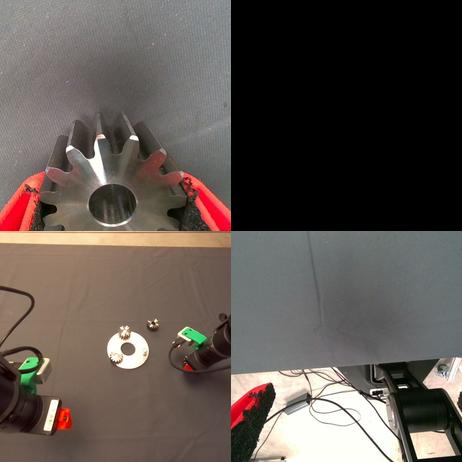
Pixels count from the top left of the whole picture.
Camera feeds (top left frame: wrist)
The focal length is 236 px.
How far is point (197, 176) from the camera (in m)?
0.128
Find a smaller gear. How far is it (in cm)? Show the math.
Location: (115, 203)
Edge pixels: (47, 167), (170, 208)
Span in pixels = sqrt((170 - 47)**2 + (208 - 167)**2) = 130 px
Actual span ~ 4.2 cm
Distance = focal length * actual span / span in pixels = 236 * 4.2 / 130 = 7.6 cm
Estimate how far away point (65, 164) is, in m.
0.079
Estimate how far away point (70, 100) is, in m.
0.112
